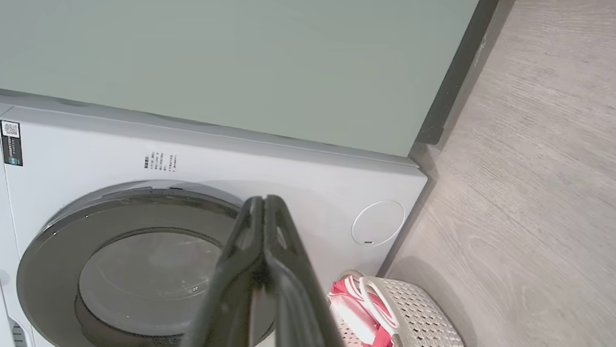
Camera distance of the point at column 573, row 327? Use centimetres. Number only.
44.7
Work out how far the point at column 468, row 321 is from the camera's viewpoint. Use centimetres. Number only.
59.1
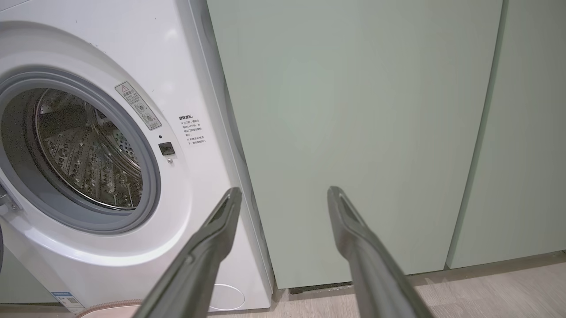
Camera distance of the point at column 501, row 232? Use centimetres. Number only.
48.2
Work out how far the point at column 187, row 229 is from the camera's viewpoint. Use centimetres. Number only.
45.0
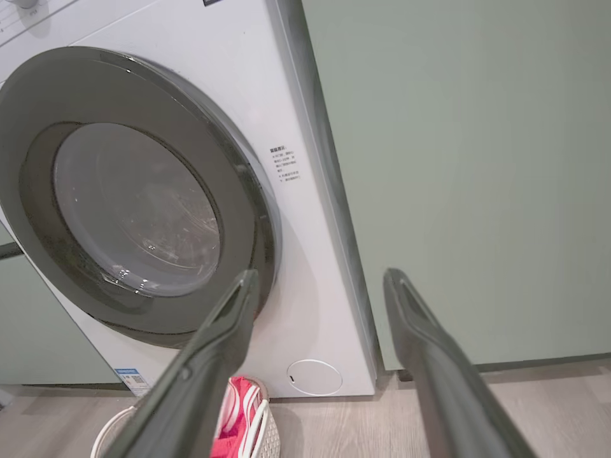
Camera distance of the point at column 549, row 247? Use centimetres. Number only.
43.6
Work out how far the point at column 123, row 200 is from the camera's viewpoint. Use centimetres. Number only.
57.0
